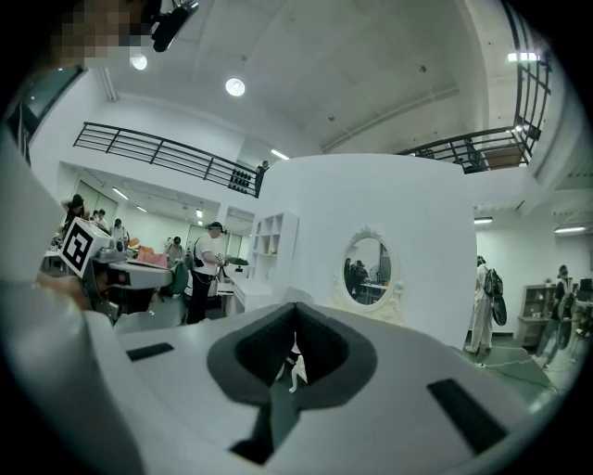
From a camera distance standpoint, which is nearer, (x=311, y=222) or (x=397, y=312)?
(x=397, y=312)

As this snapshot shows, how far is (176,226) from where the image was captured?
229.41 inches

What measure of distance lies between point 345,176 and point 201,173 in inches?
137.65

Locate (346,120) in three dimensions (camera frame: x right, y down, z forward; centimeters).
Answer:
(161.9, -379.7, 371.8)

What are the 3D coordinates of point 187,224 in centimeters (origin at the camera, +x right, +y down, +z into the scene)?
(-561.7, -58.1, 613.8)

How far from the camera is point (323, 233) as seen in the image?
1580 millimetres

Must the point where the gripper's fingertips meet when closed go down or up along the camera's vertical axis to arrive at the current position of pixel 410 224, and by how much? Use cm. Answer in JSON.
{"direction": "up", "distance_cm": 13.1}

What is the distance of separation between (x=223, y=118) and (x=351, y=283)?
522.4 cm

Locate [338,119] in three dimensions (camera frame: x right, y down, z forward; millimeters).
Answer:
(1371, -3814, 3733)

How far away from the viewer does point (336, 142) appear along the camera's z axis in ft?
15.279

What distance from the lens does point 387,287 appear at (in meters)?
0.901

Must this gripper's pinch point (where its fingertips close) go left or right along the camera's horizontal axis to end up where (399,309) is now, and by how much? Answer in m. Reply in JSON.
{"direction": "right", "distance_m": 0.731}

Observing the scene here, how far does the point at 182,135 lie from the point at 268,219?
3.829 meters

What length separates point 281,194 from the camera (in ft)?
8.760

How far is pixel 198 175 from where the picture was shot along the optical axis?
298.8 cm

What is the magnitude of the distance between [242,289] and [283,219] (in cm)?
108.0

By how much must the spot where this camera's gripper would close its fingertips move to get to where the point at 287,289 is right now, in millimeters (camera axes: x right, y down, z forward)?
(-117, 681, 1704)

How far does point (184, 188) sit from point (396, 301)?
13.814 feet

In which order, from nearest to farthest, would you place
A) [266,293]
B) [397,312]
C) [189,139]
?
[397,312] < [266,293] < [189,139]

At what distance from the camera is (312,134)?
4.576 m

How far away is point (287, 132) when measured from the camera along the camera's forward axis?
4338mm

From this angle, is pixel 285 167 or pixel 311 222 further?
pixel 285 167

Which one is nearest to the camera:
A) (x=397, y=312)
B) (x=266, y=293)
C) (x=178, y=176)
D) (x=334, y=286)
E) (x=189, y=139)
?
(x=397, y=312)

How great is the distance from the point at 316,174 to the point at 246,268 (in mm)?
2245

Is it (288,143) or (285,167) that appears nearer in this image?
(285,167)

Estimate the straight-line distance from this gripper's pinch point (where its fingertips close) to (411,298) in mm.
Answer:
1109

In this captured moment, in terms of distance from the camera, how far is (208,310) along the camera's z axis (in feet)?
7.079
